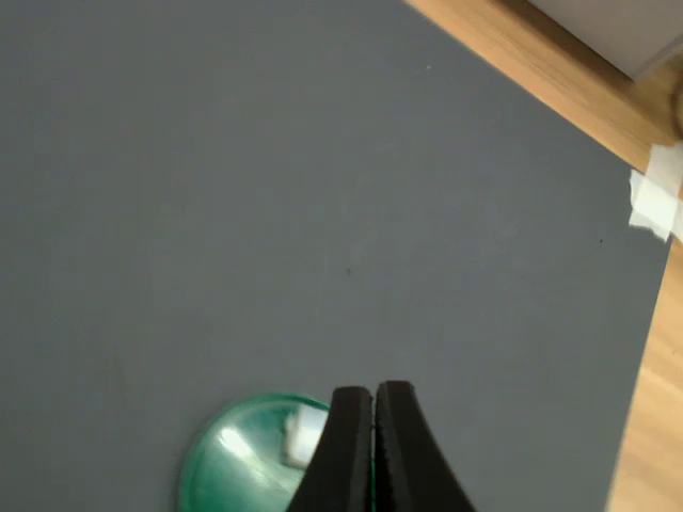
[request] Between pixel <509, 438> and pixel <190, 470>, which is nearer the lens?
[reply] pixel <190, 470>
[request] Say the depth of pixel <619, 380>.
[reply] 37.6 cm
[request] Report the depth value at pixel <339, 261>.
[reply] 34.1 cm
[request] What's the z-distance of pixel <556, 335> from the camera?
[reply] 37.3 cm
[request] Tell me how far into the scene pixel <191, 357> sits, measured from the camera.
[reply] 29.7 cm
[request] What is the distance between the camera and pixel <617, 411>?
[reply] 36.8 cm
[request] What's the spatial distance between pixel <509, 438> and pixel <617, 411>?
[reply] 7.5 cm
